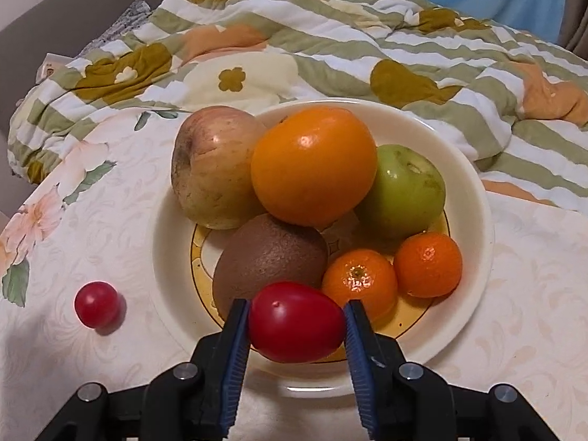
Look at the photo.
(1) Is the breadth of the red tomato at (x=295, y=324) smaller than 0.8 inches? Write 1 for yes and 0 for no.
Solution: 0
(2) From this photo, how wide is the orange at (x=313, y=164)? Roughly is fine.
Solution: Around 2 inches.
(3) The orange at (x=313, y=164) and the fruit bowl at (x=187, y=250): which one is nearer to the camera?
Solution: The orange.
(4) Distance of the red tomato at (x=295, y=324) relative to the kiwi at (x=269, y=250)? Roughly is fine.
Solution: Around 2 inches.
